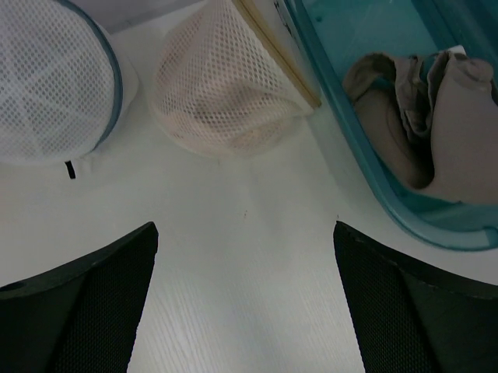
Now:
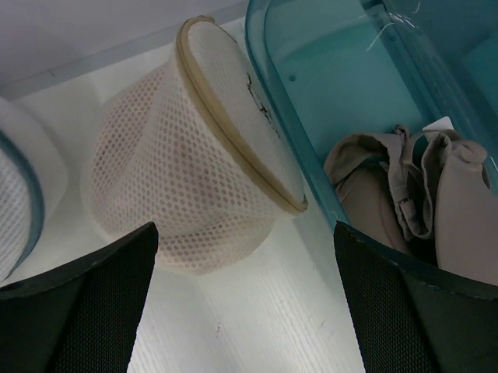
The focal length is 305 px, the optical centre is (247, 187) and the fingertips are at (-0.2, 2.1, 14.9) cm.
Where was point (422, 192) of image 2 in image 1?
[426, 102]
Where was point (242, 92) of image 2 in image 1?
[270, 5]
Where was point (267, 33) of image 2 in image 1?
out of view
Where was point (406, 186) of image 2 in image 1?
[415, 102]
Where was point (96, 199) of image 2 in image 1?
[158, 92]
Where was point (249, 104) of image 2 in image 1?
[275, 14]
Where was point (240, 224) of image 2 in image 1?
[266, 104]
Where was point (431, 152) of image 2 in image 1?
[437, 68]
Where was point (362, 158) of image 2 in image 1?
[375, 77]
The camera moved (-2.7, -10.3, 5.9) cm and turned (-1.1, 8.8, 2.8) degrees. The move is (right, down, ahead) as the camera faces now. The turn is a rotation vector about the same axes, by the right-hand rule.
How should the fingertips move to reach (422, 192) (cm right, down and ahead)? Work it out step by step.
In image 1: (426, 102)
Lens distortion: small
Without the rotation = (426, 102) rotated by (1.1, -8.8, -2.8) degrees = (365, 95)
Parallax in y = 95 - 192 = -97 px
Pixels from centre = 95 - 187 = -92 px
Depth = (focal length * move down - pixels from centre * move ahead) / parallax = (305 * (-10.3) - (-92) * 5.9) / (-97) = (-3141.5 - (-542.8)) / (-97) = -2598.7 / (-97) = 26.8 cm
Right of the camera = (x - centre x) * depth / focal length = (422 - 247) * 26.8 / 305 = 15.4 cm
Down from the camera = (y - centre y) * depth / focal length = (192 - 187) * 26.8 / 305 = 0.4 cm
From the fingertips = (right, down, depth) - fingertips = (15.4, 0.4, 26.8) - (-0.2, 2.1, 14.9) = (15.6, -1.7, 11.9) cm
Between the fingers? no
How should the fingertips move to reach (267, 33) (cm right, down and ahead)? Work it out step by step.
In image 1: out of view, so can't triangulate
Depth ~ 31.4 cm
Right of the camera ~ 2.0 cm
Down from the camera ~ -16.0 cm
From the fingertips = (right, down, depth) - fingertips = (2.0, -16.0, 31.4) - (-0.2, 2.1, 14.9) = (2.2, -18.1, 16.5) cm
Between the fingers? no
